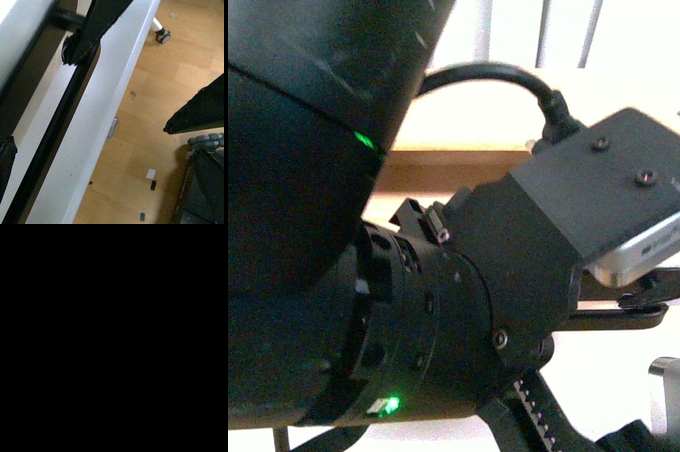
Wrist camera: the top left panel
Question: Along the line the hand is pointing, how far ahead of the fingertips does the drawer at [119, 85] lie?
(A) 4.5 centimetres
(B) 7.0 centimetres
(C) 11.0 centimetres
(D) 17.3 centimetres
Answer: D

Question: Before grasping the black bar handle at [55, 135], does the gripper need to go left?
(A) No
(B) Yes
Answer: B

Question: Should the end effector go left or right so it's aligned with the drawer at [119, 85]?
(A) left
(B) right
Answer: B

